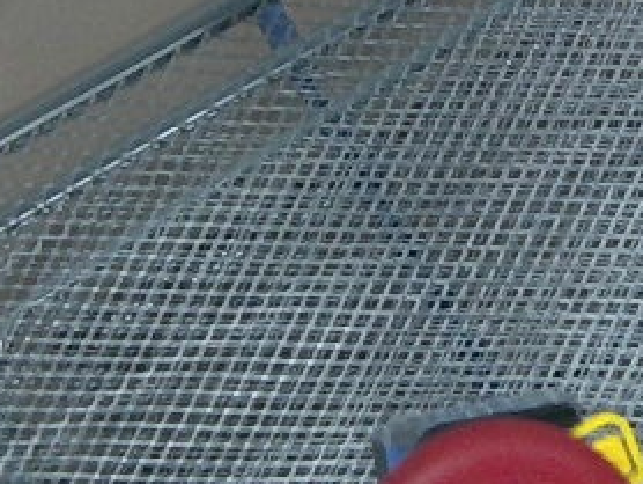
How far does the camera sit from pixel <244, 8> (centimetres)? 20.4 cm from the camera.
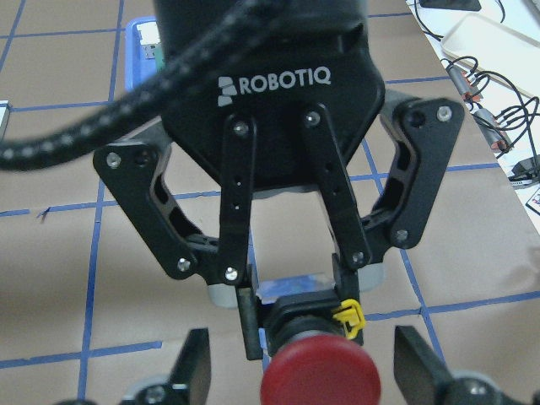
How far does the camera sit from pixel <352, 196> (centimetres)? 15.6 cm from the camera.
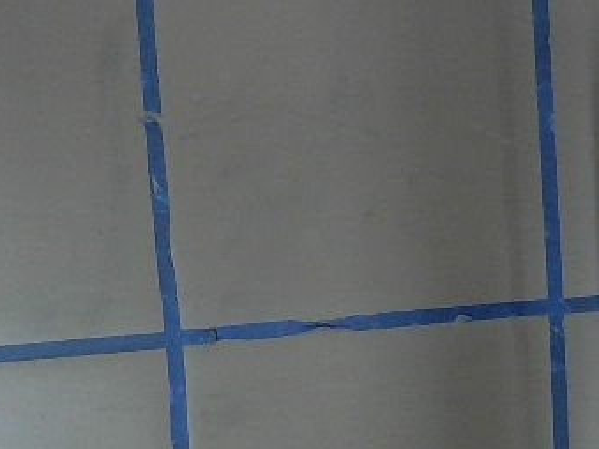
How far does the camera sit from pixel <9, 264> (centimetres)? 47.0 cm from the camera.
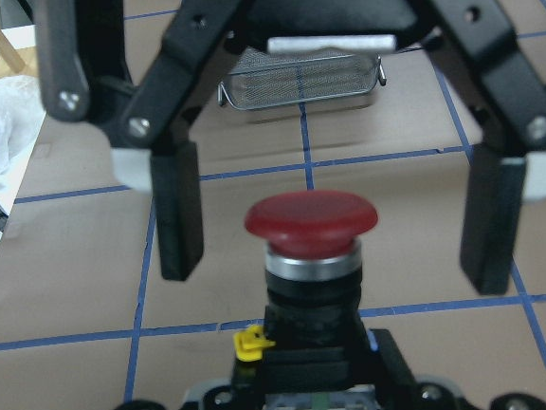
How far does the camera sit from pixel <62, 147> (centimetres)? 76.2 cm from the camera.
